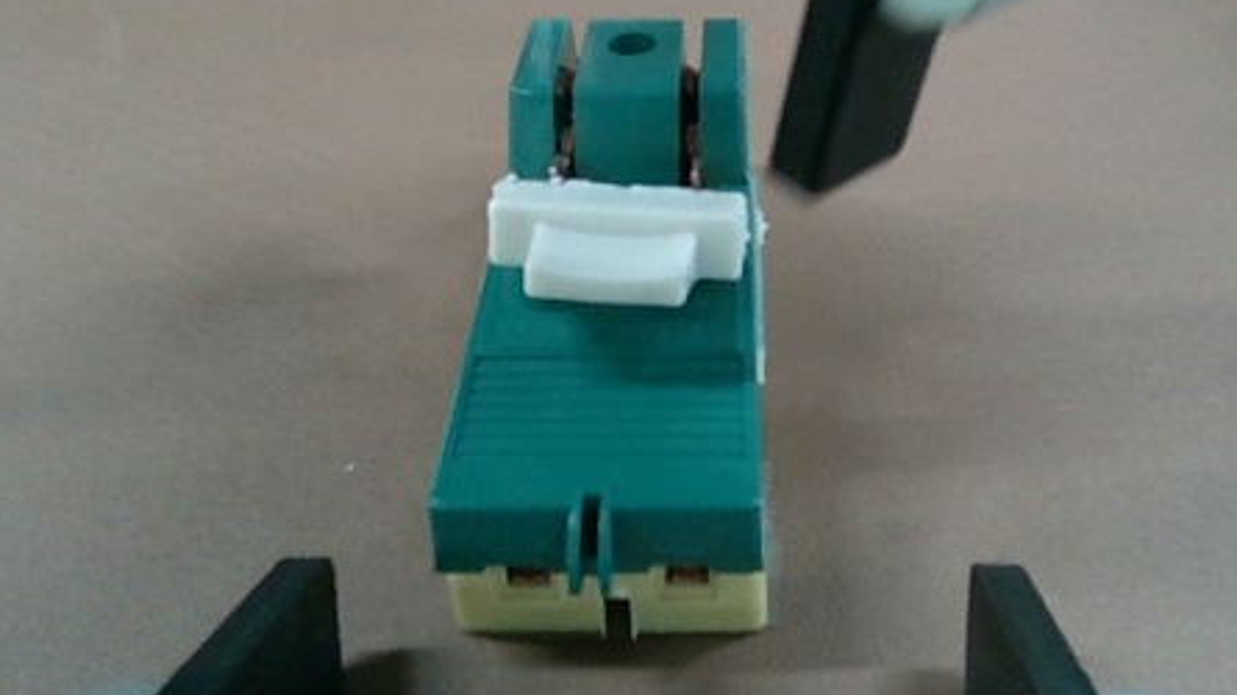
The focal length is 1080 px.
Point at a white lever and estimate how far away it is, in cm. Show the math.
Position in the image: (621, 237)
Opposite edges: (491, 236), (743, 250)
Apparent size = √((743 - 491)² + (250 - 236)²) = 252 px
Actual size ≈ 3.7 cm
Distance = focal length · actual size / apparent size = 1080 · 3.7 / 252 = 15.9 cm
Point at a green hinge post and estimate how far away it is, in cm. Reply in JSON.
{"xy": [629, 93], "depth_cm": 18.4}
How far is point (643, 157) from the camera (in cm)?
18.8
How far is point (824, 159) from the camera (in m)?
0.16
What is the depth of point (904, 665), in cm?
14.9
